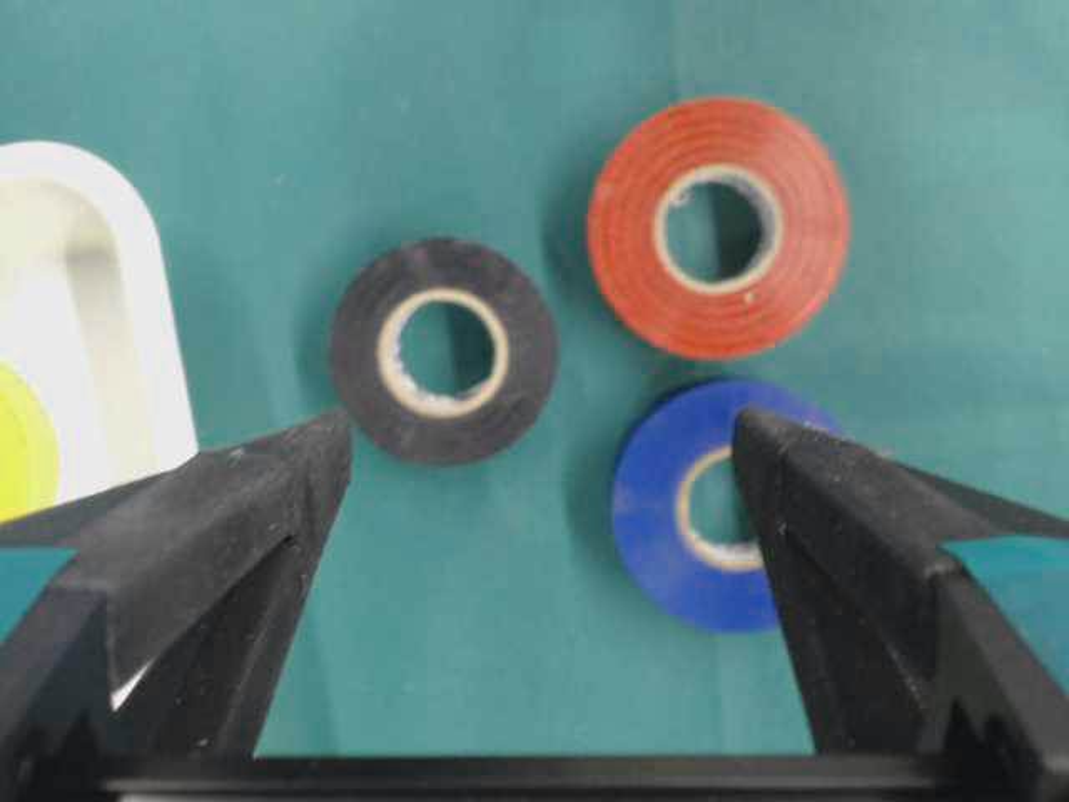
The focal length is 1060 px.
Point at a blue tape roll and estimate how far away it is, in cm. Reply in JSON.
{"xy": [714, 585], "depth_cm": 31.9}
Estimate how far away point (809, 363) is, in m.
0.330
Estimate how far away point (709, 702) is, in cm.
34.2
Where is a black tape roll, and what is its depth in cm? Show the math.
Position in the image: (425, 426)
Opposite edges: (362, 272), (521, 431)
Size in pixels = √((521 − 362)² + (431 − 272)²) = 225 px
Real size ≈ 6.7 cm
Distance from the camera = focal length × real size / size in pixels = 1060 × 6.7 / 225 = 31.6 cm
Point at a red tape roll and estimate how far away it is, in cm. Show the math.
Position in the image: (729, 141)
Opposite edges: (588, 228), (849, 228)
Size in pixels = 849 − 588 = 261 px
Real size ≈ 7.6 cm
Distance from the camera = focal length × real size / size in pixels = 1060 × 7.6 / 261 = 30.9 cm
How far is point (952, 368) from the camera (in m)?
0.330
